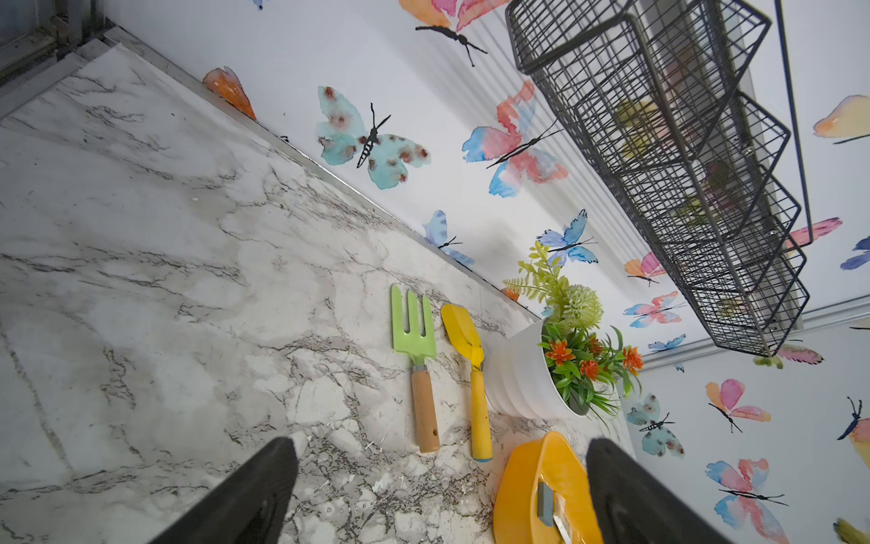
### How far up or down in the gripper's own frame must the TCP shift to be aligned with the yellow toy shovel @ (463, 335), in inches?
Move 7.1 in down.

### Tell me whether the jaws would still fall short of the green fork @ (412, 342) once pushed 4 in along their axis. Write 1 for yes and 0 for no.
1

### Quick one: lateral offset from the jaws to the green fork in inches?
Approximately 1.3 in left.

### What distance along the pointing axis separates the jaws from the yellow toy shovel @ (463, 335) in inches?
Approx. 11.5 in.

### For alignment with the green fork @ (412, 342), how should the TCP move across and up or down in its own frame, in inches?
Go 1.3 in left and 6.3 in down.

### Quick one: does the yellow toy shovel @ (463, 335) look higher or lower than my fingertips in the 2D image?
In the 2D image, the yellow toy shovel @ (463, 335) appears higher than the fingertips.

